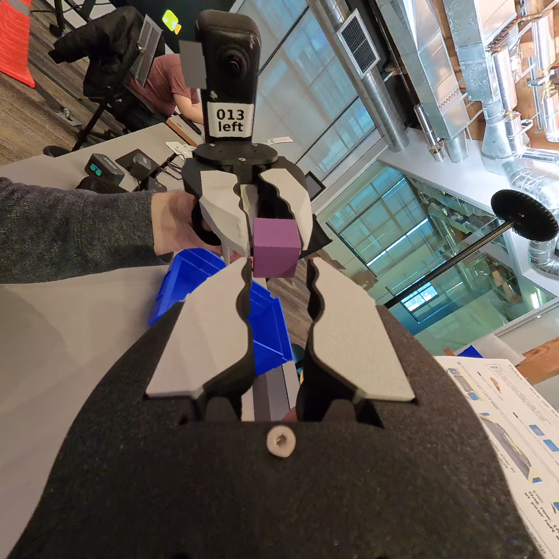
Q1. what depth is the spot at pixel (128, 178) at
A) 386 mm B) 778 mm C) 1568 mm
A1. B

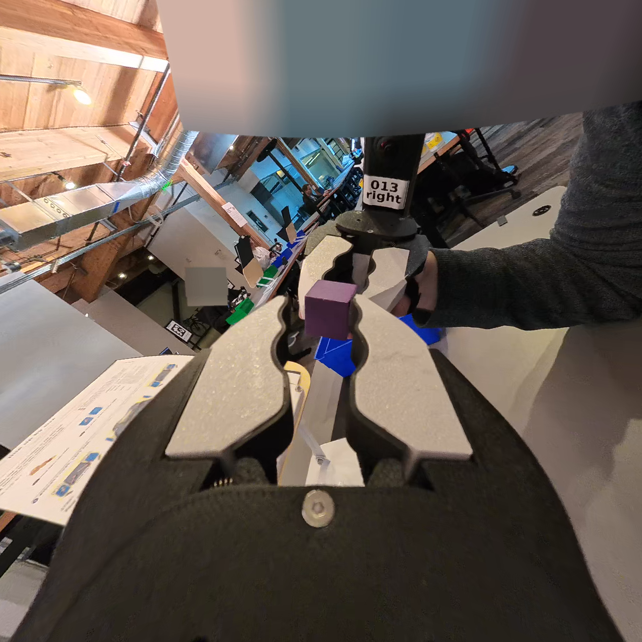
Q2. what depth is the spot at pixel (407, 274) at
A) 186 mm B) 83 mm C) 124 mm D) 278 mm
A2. A

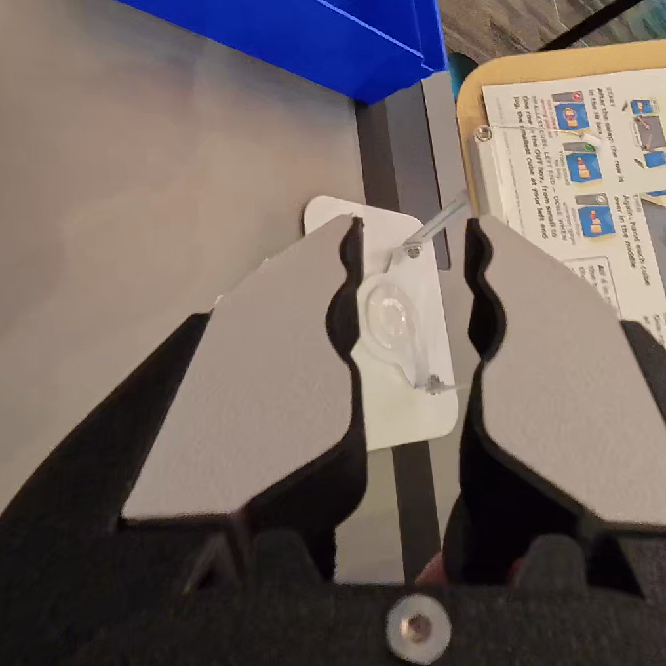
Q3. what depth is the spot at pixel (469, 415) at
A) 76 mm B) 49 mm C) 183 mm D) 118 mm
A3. A

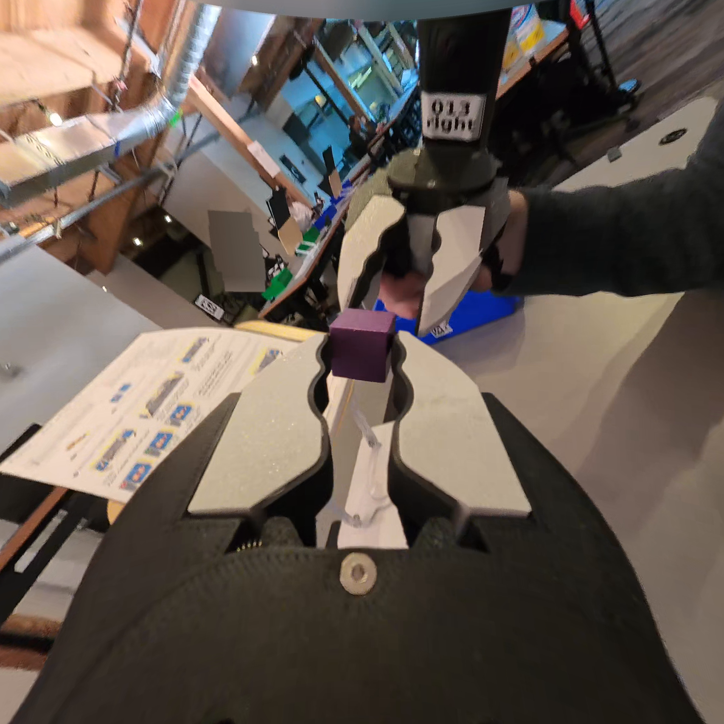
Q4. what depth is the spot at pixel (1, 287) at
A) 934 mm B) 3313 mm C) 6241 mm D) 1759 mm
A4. B

